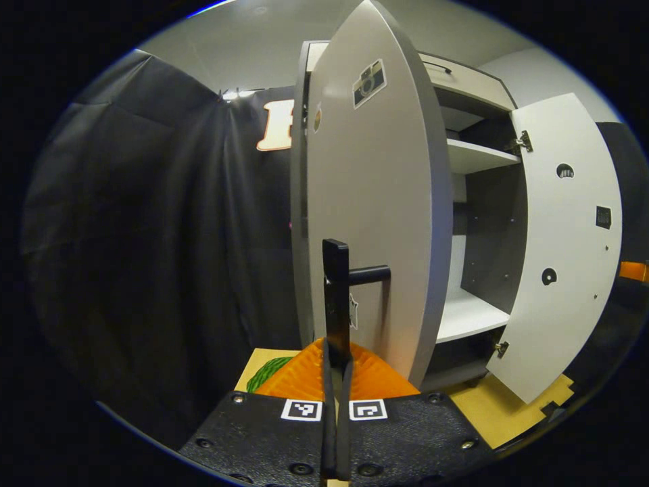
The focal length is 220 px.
If I'm looking through this camera, how far away is the spot at pixel <342, 305>?
1. 154 millimeters
2. 103 millimeters
3. 232 millimeters
4. 68 millimeters
2
Given the spot at pixel <241, 188> and the dark bar handle at <337, 284>, return the one farther from the camera.
1. the dark bar handle at <337, 284>
2. the spot at pixel <241, 188>
2
As seen in the photo, which lies farther from the camera: the spot at pixel <232, 123> or the spot at pixel <190, 130>?
1. the spot at pixel <190, 130>
2. the spot at pixel <232, 123>
2
If you stretched a string from the spot at pixel <244, 204> straight to the dark bar handle at <337, 284>, how long would it be?
1. 1265 millimeters
2. 505 millimeters
3. 319 millimeters
4. 799 millimeters
4
i need the depth for the spot at pixel <244, 204>
1. 804 millimeters
2. 1709 millimeters
1
Looking at this photo, what's the depth of the spot at pixel <259, 103>?
1. 1747 millimeters
2. 492 millimeters
3. 1145 millimeters
4. 750 millimeters
4
